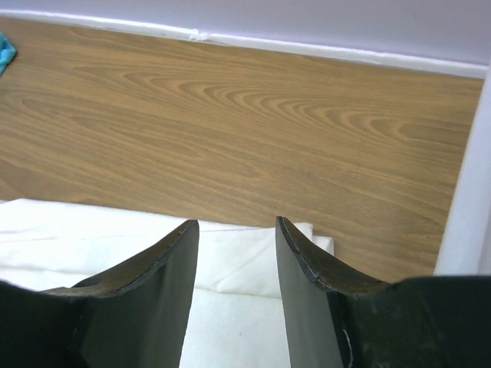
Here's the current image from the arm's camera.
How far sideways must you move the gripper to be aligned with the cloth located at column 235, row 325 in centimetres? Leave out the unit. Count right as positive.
-0.3
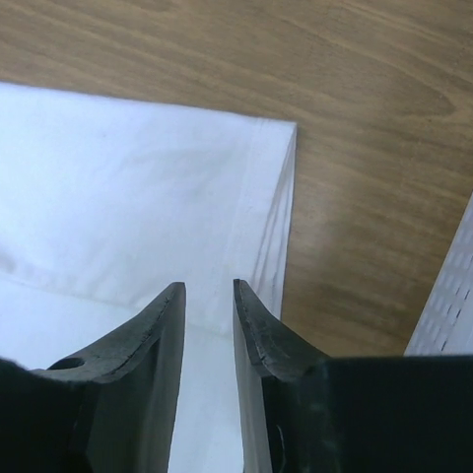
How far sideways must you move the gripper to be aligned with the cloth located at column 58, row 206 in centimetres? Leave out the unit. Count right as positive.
-8.2
